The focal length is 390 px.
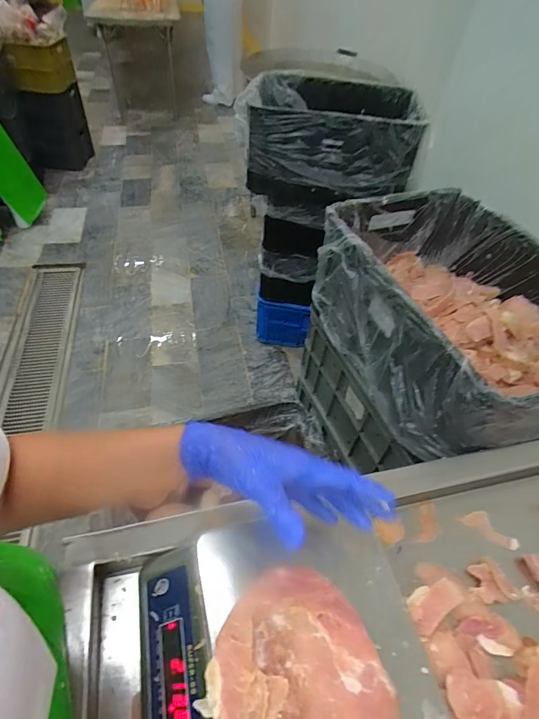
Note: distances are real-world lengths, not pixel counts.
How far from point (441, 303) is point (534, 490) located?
348mm

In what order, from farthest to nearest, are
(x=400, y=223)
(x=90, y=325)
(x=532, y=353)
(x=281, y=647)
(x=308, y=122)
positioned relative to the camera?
(x=90, y=325), (x=308, y=122), (x=400, y=223), (x=532, y=353), (x=281, y=647)

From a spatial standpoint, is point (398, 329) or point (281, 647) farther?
point (398, 329)

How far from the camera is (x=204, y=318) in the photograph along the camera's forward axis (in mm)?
1886

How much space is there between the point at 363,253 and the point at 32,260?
2.27m

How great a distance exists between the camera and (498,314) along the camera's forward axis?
0.70 metres

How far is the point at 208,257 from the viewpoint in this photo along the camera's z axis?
224.9cm

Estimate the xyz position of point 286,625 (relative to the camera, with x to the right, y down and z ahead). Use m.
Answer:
(0.013, 0.200, 0.294)

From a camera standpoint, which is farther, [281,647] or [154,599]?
[154,599]

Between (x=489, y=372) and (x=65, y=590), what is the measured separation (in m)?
0.68

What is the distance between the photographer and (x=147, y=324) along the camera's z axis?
1861mm

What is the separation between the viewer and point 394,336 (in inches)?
25.83

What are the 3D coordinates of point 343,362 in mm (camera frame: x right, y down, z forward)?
(159, 6, 840)

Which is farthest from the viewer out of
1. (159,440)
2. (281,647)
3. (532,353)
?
(532,353)

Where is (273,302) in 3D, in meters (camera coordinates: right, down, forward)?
(0.015, -0.242, 1.651)

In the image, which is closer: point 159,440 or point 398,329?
point 159,440

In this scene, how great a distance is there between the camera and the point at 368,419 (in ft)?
2.70

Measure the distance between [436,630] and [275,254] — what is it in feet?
4.12

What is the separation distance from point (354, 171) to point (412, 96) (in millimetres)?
330

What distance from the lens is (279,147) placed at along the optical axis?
113.4cm

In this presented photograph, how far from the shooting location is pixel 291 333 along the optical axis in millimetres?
1721

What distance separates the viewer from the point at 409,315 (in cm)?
59.4

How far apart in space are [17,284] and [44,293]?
0.484 ft
